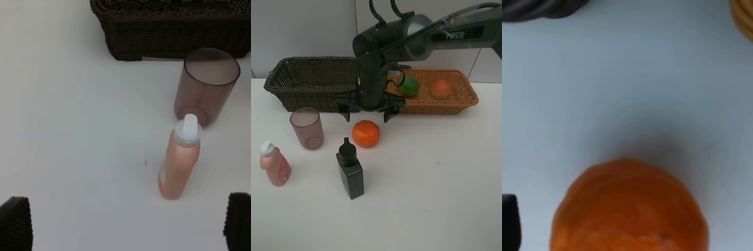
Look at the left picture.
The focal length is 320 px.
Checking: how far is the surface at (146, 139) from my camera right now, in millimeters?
Roughly 450 millimeters from the viewpoint.

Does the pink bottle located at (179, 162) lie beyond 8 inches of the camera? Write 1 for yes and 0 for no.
1

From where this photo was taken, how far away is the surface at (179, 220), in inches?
15.1 inches or so.

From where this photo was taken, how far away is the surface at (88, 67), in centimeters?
It's 53.0 centimeters away.

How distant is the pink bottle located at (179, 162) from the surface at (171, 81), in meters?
Roughly 0.217 meters.

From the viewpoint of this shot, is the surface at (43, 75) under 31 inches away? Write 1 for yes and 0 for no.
1

